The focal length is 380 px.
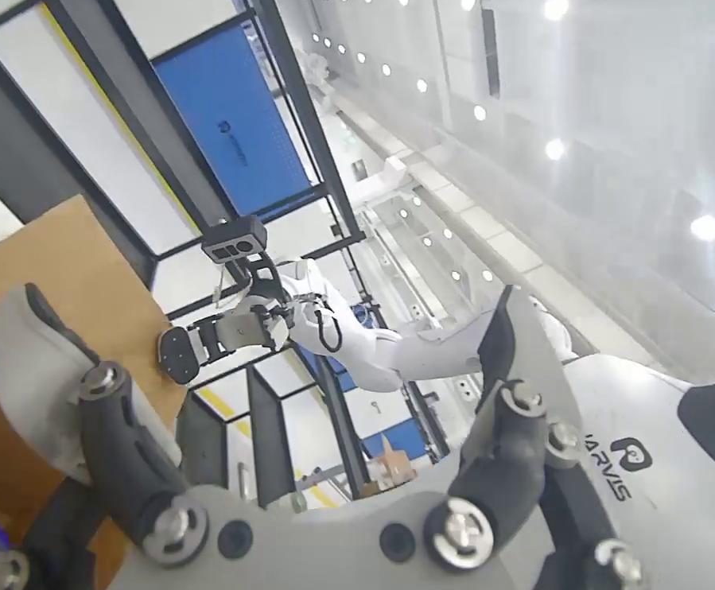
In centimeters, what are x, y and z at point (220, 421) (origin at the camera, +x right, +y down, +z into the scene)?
(-72.9, 67.6, 200.3)

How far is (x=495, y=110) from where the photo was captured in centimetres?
561.5

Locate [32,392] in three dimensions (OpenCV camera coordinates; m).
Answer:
(-0.067, 0.021, 0.071)

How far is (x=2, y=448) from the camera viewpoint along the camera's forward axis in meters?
0.301

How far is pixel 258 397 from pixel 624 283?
18.677 feet

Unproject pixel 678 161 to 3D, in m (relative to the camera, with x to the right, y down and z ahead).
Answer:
(3.587, -1.483, 4.339)

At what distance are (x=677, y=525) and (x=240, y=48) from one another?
2909 mm

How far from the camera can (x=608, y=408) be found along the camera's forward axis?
42.5 cm

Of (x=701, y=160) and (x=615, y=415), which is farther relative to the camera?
(x=701, y=160)

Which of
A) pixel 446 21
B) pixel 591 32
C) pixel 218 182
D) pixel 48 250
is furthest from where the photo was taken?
pixel 446 21

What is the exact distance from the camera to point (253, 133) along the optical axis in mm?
2691

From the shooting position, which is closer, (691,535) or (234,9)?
(691,535)

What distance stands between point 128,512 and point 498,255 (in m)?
6.261

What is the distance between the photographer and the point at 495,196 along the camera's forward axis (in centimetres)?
620.0

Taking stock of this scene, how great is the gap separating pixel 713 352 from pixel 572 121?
11.132ft

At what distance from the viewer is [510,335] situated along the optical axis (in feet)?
0.367

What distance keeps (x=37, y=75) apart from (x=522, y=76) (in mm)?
5402

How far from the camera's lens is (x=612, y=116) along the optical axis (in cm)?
457.8

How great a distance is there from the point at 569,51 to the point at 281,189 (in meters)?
3.967

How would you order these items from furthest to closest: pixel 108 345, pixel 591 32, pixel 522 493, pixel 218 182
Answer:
pixel 591 32, pixel 218 182, pixel 108 345, pixel 522 493

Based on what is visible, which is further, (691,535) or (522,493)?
(691,535)

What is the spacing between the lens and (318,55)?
5.998m

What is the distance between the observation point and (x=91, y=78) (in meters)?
2.252
